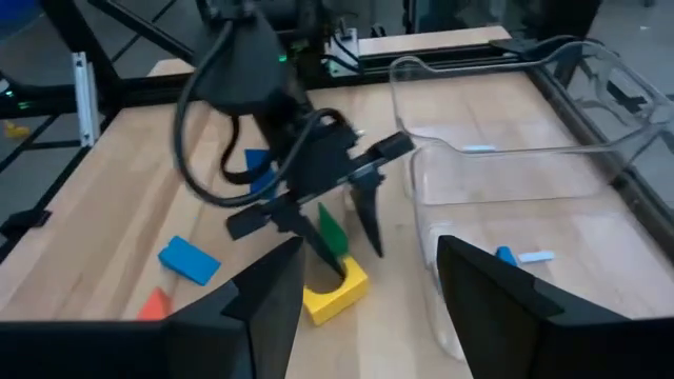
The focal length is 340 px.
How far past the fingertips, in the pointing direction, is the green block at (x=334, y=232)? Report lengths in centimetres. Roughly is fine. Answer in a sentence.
The fingertips would come level with the green block at (x=334, y=232) after a forward move of 22 cm.

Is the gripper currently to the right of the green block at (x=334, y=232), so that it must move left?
Yes

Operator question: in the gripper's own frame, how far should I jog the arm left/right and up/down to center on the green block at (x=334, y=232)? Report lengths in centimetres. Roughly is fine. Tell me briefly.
Shift 2 cm left and 11 cm down.

